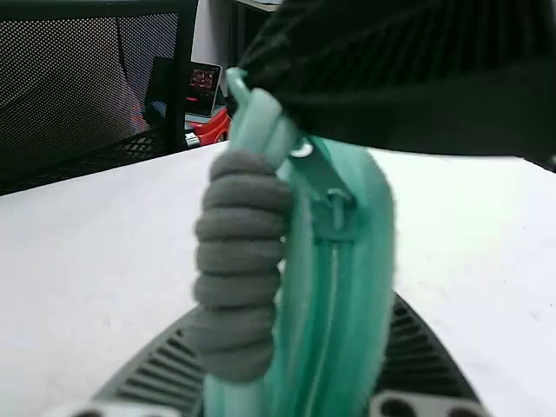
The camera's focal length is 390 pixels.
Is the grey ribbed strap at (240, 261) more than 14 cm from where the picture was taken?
No.
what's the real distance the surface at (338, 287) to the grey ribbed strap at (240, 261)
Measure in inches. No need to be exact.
1 in.
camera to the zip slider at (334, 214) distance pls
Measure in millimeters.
82 mm.
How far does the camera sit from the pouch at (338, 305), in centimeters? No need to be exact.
8 cm.
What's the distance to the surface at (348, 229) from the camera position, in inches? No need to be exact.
3 in.
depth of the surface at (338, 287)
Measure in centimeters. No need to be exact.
8 cm.
